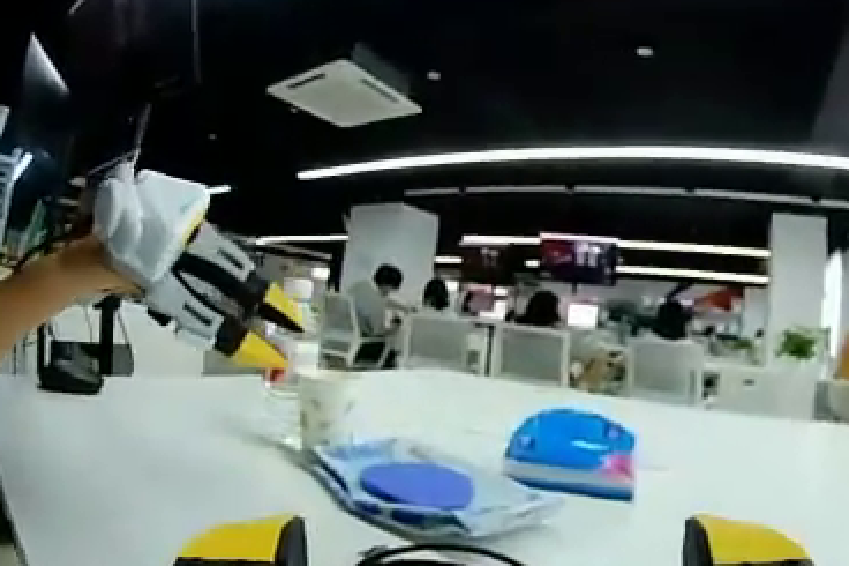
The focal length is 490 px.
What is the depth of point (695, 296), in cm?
465.0
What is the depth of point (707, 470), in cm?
56.3
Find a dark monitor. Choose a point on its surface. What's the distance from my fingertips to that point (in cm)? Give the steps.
Where the fingertips would meet: pixel (524, 507), depth ≈ 12.8 cm
Dark monitor: pixel (566, 257), depth ≈ 397.8 cm
Ahead = object depth - fingertip depth = 397.8 - 12.8 = 385.0 cm
Right of the fingertips ≈ 66.9 cm
Down from the fingertips ≈ -46.3 cm
Distance = sqrt(ahead^2 + right^2 + down^2) = sqrt(385.0^2 + 66.9^2 + (-46.3)^2) = 393.5 cm
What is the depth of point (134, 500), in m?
0.264
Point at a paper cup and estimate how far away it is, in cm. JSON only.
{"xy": [326, 391], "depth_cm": 44.8}
